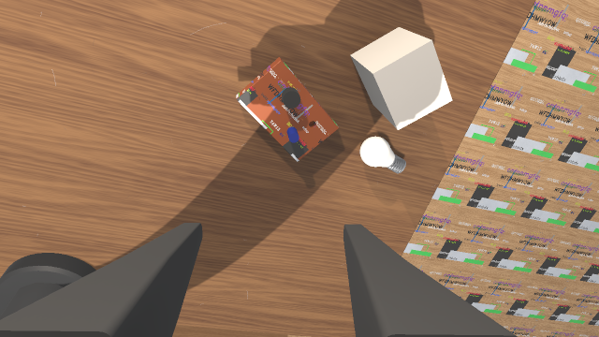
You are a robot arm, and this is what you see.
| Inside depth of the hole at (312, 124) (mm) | 9 |
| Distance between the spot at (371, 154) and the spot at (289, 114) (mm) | 75 |
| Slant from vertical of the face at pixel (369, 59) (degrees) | 0 |
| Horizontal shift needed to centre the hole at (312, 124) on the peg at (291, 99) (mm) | 31 |
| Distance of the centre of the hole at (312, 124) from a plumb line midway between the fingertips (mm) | 53 |
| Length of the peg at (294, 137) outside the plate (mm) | 13 |
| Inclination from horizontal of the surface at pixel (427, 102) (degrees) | 0 |
